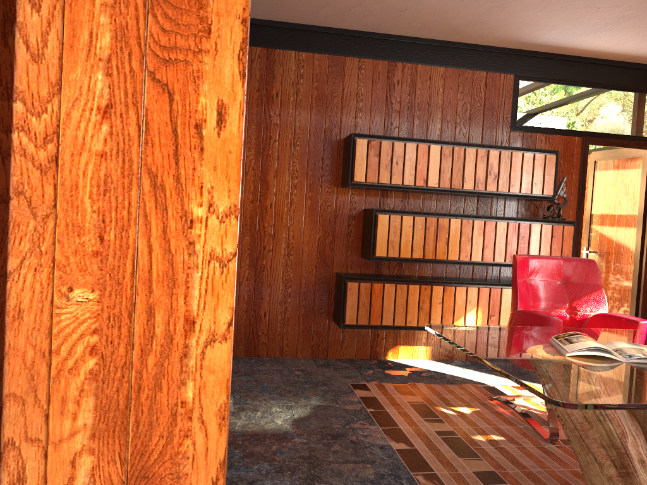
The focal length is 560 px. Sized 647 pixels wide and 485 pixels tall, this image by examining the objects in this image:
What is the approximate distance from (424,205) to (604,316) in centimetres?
165

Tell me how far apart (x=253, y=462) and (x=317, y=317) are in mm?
1977

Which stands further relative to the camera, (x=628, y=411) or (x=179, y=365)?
(x=628, y=411)

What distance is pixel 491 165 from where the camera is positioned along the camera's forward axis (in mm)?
4262

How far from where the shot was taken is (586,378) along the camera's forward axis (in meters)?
1.84

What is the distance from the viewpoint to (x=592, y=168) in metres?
5.48

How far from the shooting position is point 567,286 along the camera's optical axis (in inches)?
140

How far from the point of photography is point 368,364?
4.33 metres

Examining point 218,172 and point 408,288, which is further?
point 408,288

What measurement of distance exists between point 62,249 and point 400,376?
11.5 feet

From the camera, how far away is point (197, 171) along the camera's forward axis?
870mm

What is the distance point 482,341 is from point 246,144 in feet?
8.47

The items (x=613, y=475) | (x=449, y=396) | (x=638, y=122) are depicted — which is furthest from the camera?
(x=638, y=122)

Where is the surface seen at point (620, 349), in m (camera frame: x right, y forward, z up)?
(1.20, 2.26, -0.43)

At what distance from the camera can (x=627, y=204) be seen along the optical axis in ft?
16.7

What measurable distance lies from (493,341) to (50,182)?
1.96 m

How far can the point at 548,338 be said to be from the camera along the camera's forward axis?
2.49m

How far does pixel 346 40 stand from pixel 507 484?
3306mm

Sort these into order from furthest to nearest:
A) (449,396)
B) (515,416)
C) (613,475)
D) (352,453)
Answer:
(449,396) > (515,416) > (352,453) > (613,475)

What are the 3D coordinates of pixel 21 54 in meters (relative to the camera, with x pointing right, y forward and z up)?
(-0.44, 0.82, 0.27)

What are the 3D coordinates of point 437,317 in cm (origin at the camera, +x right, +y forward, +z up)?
(87, 425, -57)

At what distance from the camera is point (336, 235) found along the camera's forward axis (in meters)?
4.42

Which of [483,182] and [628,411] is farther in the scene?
[483,182]
